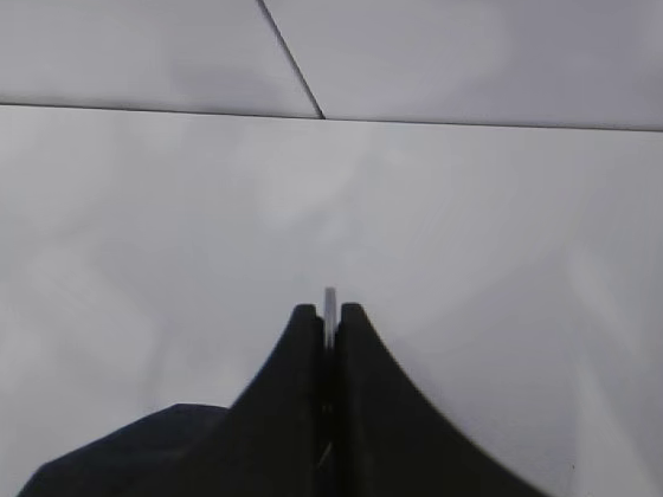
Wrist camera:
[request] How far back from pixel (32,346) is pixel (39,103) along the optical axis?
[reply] 3.6 inches
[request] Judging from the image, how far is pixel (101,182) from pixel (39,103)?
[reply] 4.4 inches
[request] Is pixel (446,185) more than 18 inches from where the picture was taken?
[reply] no
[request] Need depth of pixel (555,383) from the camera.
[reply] 10.4 inches
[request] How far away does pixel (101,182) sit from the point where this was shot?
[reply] 15.6 inches
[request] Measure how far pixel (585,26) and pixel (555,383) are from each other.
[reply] 6.1 inches
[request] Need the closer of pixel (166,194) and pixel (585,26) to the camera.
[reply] pixel (585,26)
